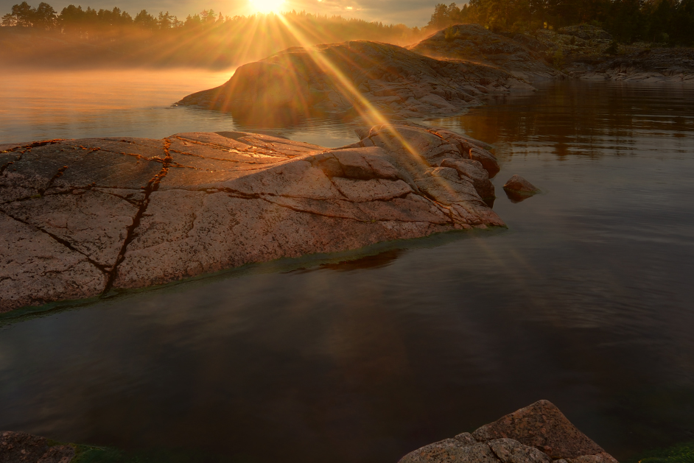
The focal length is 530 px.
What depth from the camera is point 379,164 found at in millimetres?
10850

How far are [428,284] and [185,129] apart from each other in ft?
71.4

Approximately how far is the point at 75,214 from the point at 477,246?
667cm

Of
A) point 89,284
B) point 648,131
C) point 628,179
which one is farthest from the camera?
point 648,131

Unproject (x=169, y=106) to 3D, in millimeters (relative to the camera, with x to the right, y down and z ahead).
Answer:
(-13592, -9511, 40992)

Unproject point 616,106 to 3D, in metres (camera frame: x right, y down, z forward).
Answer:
(18.72, -8.63, 37.30)

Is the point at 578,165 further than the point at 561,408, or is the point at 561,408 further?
the point at 578,165

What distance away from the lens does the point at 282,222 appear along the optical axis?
29.6 feet

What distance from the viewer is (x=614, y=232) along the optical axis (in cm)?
1012

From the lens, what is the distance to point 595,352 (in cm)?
586

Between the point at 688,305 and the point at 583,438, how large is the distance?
4263 millimetres

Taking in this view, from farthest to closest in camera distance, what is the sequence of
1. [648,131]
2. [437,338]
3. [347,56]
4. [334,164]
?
[347,56] → [648,131] → [334,164] → [437,338]

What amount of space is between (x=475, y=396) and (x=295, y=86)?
1227 inches

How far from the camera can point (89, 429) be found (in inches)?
186

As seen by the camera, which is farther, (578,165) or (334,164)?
(578,165)

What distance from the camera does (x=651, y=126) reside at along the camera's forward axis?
85.6 feet

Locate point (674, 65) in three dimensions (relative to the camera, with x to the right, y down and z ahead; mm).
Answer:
(45273, -22859, 74421)

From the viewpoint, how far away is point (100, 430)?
15.5 ft

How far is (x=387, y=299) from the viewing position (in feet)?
24.0

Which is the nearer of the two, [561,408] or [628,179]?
[561,408]

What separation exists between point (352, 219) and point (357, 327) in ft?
11.0

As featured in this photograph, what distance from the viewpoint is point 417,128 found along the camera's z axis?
15.5m

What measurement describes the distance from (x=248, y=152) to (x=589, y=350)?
26.2ft
